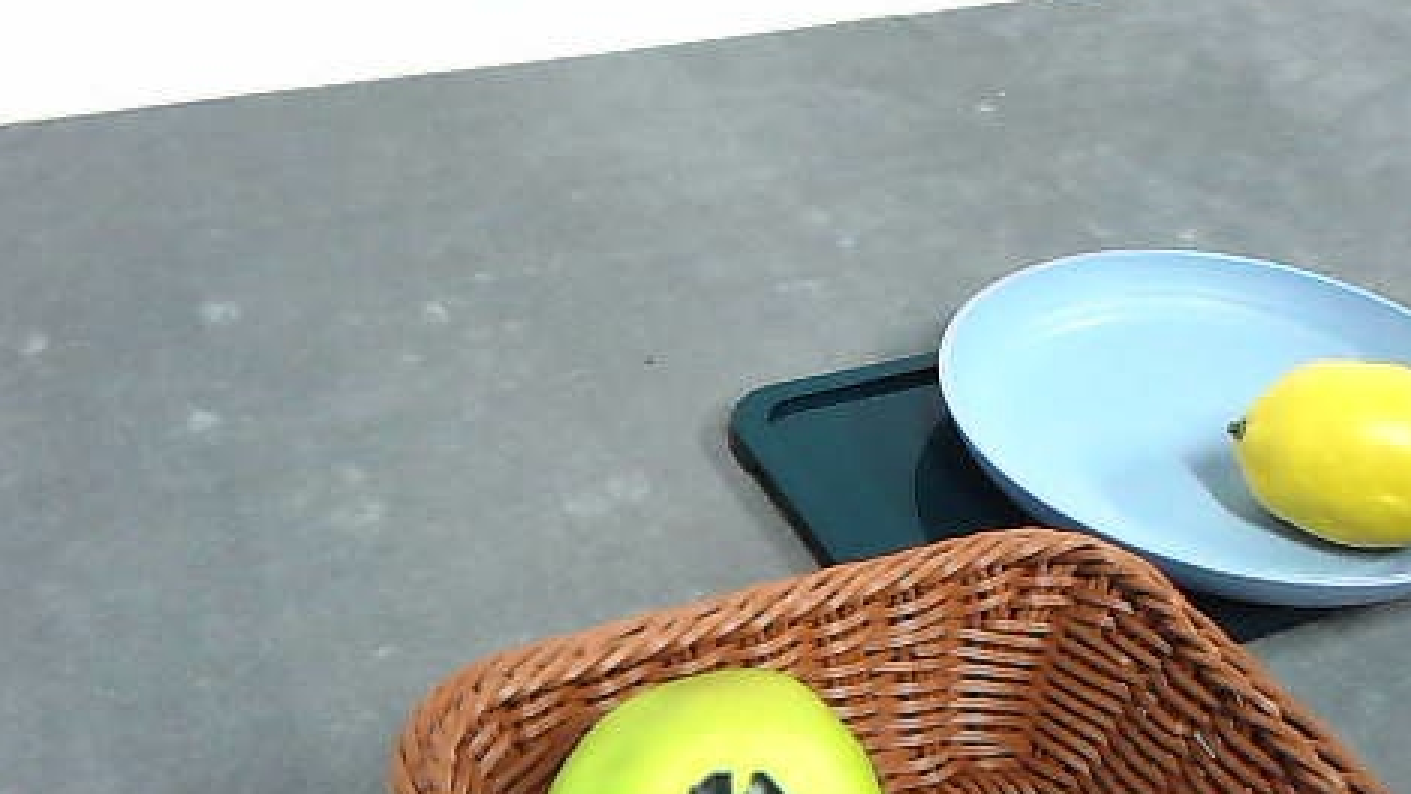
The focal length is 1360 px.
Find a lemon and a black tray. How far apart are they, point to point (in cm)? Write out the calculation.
Lemon: pixel (1367, 452), depth ≈ 41.2 cm
Black tray: pixel (852, 449), depth ≈ 48.5 cm
Difference across the image ≈ 14.8 cm
Depth difference = 48.5 - 41.2 = 7.3 cm
Straight-line distance = √(difference across the image² + depth difference²) = √(14.8² + 7.3²) = 16.5 cm
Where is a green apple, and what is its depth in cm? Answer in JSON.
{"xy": [747, 720], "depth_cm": 27.5}
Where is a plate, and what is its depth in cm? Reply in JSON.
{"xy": [1093, 374], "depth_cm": 51.9}
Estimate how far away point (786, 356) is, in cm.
53.6
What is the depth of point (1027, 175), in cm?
66.9
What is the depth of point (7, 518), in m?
0.438
